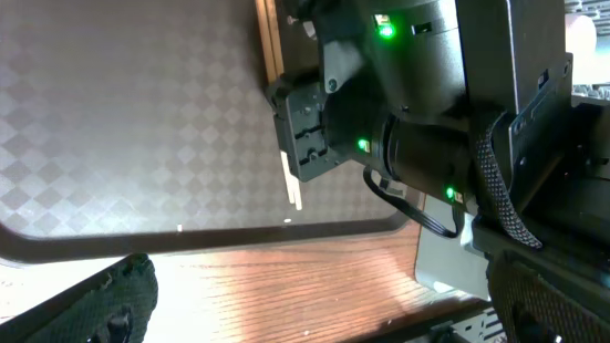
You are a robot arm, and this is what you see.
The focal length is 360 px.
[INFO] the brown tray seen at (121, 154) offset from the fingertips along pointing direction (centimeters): 16.3
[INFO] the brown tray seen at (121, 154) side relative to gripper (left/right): left
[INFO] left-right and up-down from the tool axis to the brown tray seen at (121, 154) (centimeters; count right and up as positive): [-14.6, -5.1]
